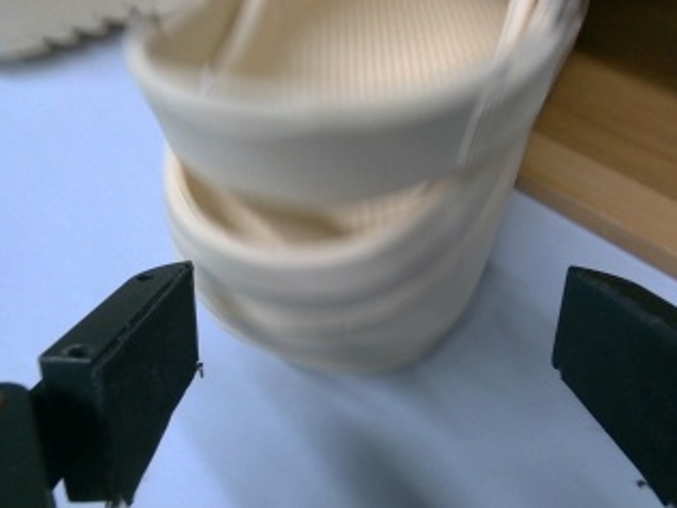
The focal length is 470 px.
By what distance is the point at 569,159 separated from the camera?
0.551 ft

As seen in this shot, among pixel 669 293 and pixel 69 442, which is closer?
pixel 69 442

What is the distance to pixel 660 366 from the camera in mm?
71

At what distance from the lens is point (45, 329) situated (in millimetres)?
160

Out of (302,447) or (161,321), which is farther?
(302,447)

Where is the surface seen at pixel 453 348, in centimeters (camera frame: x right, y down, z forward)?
(3.5, 2.9, 14.3)

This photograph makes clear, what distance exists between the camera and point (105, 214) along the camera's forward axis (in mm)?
184

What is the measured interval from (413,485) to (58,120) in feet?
0.715

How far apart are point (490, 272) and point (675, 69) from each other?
0.401 ft

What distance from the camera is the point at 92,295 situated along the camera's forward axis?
0.165m

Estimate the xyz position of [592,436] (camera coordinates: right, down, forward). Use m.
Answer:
(0.069, 0.049, 0.126)

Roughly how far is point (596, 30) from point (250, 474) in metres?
0.225

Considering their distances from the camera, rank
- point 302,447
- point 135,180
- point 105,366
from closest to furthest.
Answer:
point 105,366
point 302,447
point 135,180

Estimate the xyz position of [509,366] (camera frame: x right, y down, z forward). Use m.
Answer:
(0.051, 0.033, 0.138)

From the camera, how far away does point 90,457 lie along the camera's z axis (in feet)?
0.207

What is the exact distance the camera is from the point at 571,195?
16.1 cm

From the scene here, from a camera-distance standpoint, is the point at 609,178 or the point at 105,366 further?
the point at 609,178

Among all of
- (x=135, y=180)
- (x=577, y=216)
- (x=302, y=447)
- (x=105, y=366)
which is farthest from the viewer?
(x=135, y=180)

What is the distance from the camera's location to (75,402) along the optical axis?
6.1 centimetres

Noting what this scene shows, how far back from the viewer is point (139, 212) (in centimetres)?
18.2

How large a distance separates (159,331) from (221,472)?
74mm

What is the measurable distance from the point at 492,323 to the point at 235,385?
0.270ft
